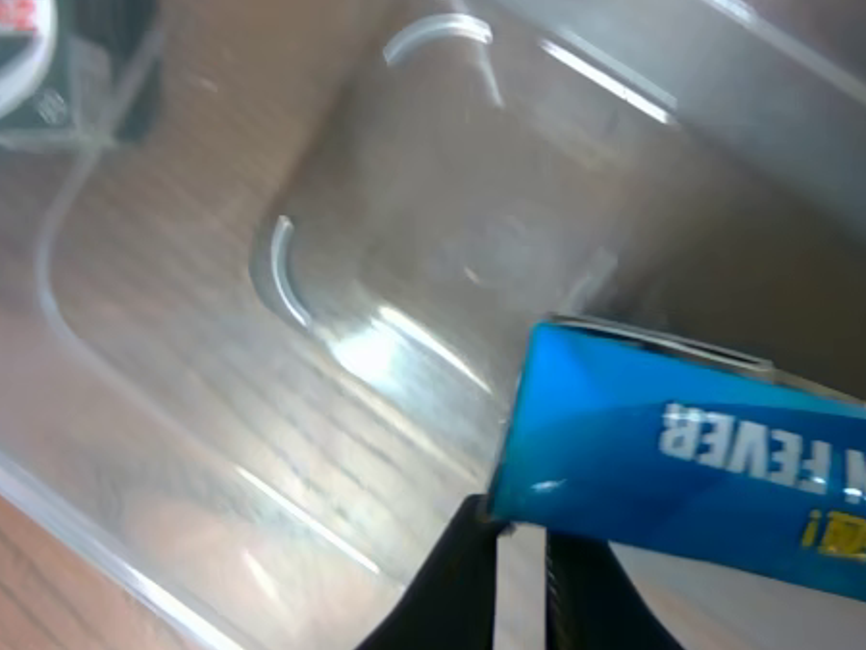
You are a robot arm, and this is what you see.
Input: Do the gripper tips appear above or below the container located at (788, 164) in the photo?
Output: below
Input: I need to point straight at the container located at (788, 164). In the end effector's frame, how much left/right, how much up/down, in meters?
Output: right 0.073 and up 0.038
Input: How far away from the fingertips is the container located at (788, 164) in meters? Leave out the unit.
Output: 0.129
